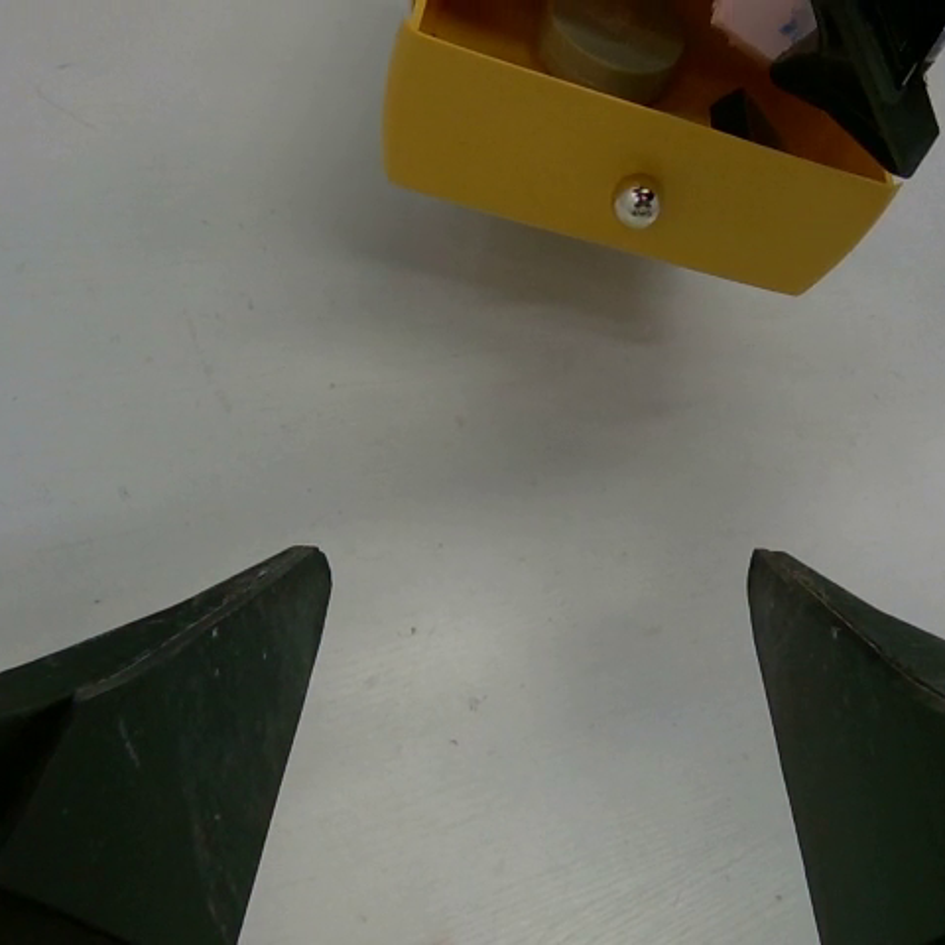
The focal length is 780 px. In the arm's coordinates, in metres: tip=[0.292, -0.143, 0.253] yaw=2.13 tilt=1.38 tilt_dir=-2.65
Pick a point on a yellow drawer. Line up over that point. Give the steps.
Yellow drawer: at (487, 132)
Going straight down, the gripper lands at: (390, 748)
Error right in the picture ≈ -0.001 m
Error up in the picture ≈ 0.227 m
Picture right, in the arm's axes = (cos(yaw), sin(yaw)) = (cos(2.13), sin(2.13)) = (-0.531, 0.848)
Picture up, in the arm's axes = (-sin(yaw), cos(yaw)) = (-0.848, -0.531)
Move = error right × picture right + error up × picture up = -0.001 × (-0.531, 0.848) + 0.227 × (-0.848, -0.531) = (-0.192, -0.121) m
Target = tip + move = (0.292, -0.143) + (-0.192, -0.121) = (0.100, -0.264) m
Distance to move = √((-0.192)² + (-0.121)²) = 0.227 m
Already lined up (within 0.02 m)? 0.227 ≥ 0.02, so no
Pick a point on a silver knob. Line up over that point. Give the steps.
Silver knob: at (636, 201)
Going straight down, the gripper lands at: (390, 748)
Error right in the picture ≈ 0.067 m
Error up in the picture ≈ 0.211 m
Picture right, in the arm's axes = (cos(yaw), sin(yaw)) = (cos(2.13), sin(2.13)) = (-0.531, 0.848)
Picture up, in the arm's axes = (-sin(yaw), cos(yaw)) = (-0.848, -0.531)
Move = error right × picture right + error up × picture up = 0.067 × (-0.531, 0.848) + 0.211 × (-0.848, -0.531) = (-0.215, -0.055) m
Target = tip + move = (0.292, -0.143) + (-0.215, -0.055) = (0.077, -0.198) m
Distance to move = √((-0.215)² + (-0.055)²) = 0.222 m
Already lined up (within 0.02 m)? 0.222 ≥ 0.02, so no
